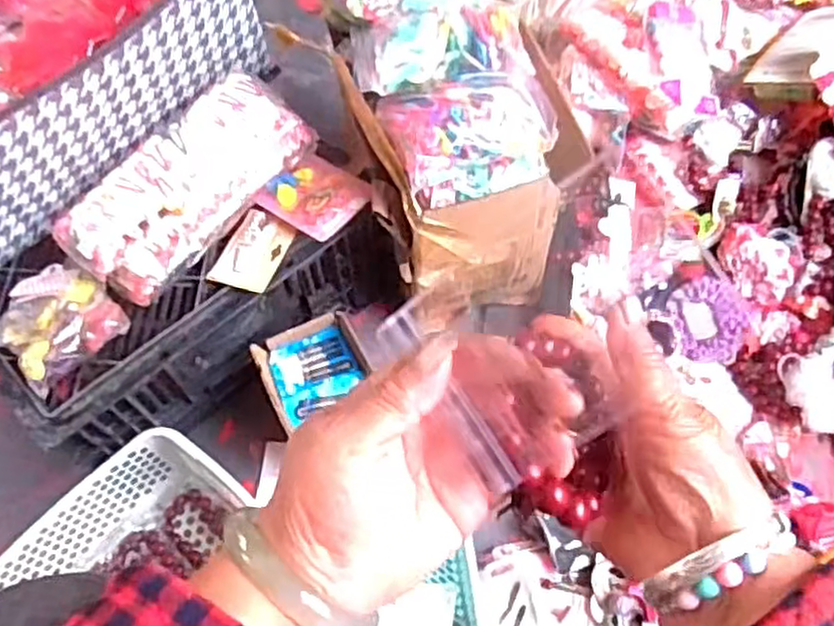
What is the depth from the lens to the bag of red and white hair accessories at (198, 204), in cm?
67.5
